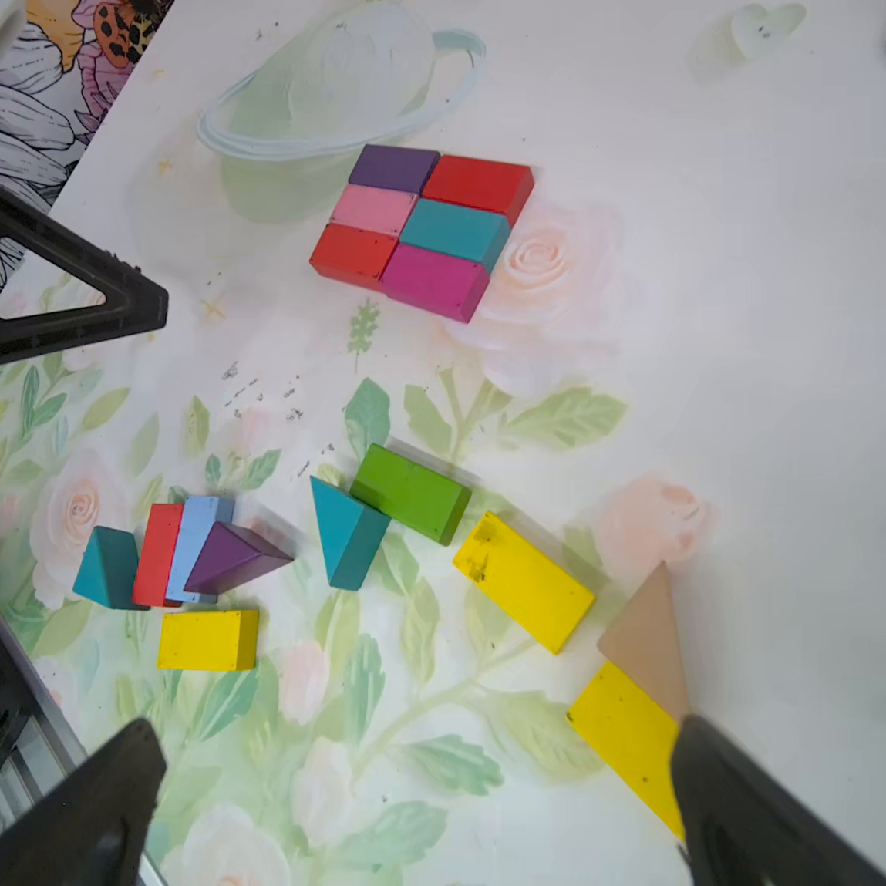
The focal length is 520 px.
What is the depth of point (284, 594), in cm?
29.8
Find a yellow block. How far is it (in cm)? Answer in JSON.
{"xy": [621, 733], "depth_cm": 20.0}
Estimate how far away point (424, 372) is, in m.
0.300
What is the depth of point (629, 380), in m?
0.250
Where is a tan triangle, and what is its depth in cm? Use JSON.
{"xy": [649, 650], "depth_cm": 19.1}
